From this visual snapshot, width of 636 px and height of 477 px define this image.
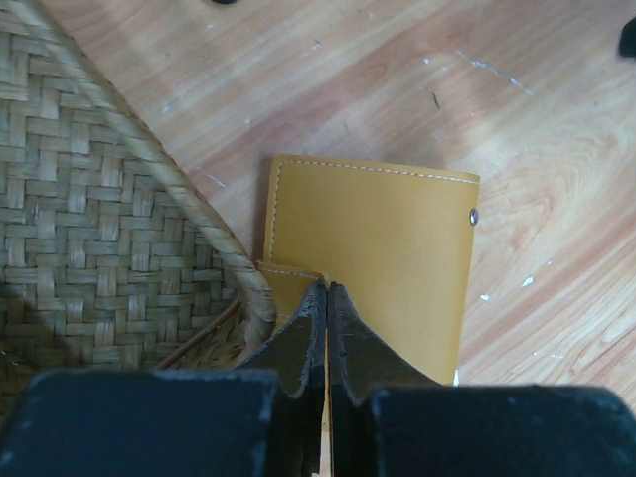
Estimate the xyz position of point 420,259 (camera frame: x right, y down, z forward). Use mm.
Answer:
(37, 8, 155)

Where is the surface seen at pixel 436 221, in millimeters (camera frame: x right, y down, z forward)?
(43, -6, 154)

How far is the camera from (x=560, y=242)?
218mm

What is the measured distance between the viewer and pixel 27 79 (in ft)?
0.48

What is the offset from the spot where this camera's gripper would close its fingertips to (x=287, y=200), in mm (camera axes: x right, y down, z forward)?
(-15, -33, 13)

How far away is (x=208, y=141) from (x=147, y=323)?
0.07 m

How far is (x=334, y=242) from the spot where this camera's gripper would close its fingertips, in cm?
1.9

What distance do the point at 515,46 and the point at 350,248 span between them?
13.0 centimetres

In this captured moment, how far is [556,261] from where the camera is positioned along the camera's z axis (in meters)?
0.22

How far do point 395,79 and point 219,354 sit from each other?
133 mm

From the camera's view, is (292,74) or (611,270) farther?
(611,270)

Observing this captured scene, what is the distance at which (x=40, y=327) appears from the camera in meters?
0.16

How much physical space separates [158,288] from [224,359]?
1.49 inches

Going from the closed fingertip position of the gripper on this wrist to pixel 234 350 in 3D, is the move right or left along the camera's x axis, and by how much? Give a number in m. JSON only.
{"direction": "left", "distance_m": 0.034}

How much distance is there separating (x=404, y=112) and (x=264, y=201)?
0.07 m

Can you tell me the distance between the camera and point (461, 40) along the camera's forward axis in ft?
0.62

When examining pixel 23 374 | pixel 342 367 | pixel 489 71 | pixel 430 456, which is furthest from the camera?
pixel 489 71

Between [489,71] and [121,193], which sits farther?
[489,71]

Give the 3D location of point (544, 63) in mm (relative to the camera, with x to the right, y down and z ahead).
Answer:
(109, -84, 202)

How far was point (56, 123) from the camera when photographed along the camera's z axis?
0.497 feet

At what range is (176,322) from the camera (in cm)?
17.0

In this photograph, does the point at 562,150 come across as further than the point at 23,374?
Yes

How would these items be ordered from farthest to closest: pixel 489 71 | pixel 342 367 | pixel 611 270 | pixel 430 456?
pixel 611 270, pixel 489 71, pixel 342 367, pixel 430 456

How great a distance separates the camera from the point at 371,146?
184 millimetres

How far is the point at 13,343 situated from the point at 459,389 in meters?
0.17

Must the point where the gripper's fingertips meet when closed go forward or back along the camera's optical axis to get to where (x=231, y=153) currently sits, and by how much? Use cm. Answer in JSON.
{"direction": "forward", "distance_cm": 2.0}

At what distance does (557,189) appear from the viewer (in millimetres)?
213
